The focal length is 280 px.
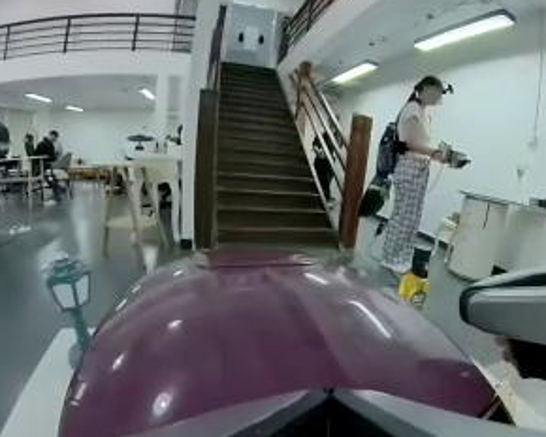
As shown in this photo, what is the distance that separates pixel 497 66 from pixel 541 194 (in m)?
1.454

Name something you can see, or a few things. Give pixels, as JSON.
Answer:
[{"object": "lid", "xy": [256, 339]}]

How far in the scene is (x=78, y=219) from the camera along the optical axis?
3364mm

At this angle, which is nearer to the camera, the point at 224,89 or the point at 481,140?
the point at 481,140

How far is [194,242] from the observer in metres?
2.476

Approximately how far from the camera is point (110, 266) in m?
2.129

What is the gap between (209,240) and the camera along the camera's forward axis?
8.340 feet

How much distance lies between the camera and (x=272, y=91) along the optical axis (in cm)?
510.3

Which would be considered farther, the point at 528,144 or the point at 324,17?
the point at 324,17

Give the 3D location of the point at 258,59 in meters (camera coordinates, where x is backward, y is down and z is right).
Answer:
(-6.763, -3.961, -0.437)

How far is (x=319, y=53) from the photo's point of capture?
12.747 feet

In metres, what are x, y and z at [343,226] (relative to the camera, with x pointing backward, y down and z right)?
(-2.775, 0.080, 0.701)

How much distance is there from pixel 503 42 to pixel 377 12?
1351mm

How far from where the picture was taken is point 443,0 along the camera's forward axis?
209.5cm

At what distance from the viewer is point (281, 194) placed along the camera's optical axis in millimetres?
3218

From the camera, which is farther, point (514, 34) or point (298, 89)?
point (298, 89)

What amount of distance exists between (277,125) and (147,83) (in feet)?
11.786

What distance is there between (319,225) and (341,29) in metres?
2.337
